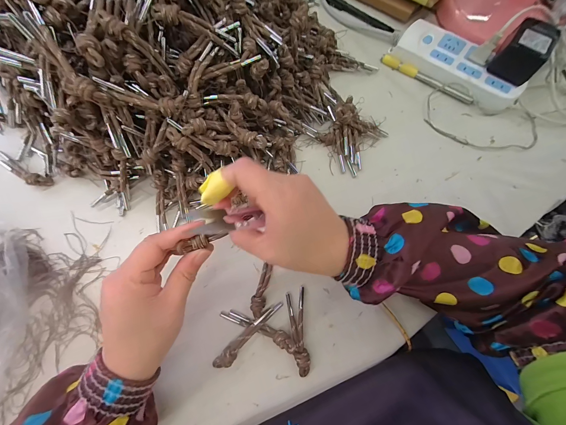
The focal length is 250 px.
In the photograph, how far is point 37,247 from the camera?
0.985 feet

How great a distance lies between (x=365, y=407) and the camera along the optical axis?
9.26 inches

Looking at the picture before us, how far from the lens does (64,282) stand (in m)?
0.292

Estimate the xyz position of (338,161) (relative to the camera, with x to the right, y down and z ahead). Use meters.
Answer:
(0.075, -0.069, 0.345)

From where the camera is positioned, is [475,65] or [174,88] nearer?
[174,88]

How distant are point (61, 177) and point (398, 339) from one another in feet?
1.509

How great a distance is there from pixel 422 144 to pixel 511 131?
131mm

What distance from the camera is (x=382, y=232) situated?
0.209 metres

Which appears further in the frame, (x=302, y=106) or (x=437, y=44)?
(x=437, y=44)

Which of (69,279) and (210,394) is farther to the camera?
(69,279)

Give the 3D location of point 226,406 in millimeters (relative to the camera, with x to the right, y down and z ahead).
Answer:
(-57, 197, 257)

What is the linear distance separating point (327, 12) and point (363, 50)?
100 mm

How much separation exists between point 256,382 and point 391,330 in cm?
15.4

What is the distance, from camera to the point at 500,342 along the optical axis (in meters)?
0.223

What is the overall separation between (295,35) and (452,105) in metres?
0.249

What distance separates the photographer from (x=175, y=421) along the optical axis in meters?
0.253

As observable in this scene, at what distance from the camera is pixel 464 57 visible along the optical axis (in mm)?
375

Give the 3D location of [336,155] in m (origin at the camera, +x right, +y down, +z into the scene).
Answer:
(0.074, -0.078, 0.347)

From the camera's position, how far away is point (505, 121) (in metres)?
0.363

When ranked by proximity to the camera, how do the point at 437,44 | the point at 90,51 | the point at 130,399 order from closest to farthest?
the point at 130,399 < the point at 90,51 < the point at 437,44

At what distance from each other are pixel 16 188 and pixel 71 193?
73mm

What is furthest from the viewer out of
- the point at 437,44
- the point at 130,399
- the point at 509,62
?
the point at 437,44

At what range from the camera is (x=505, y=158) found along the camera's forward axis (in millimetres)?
345
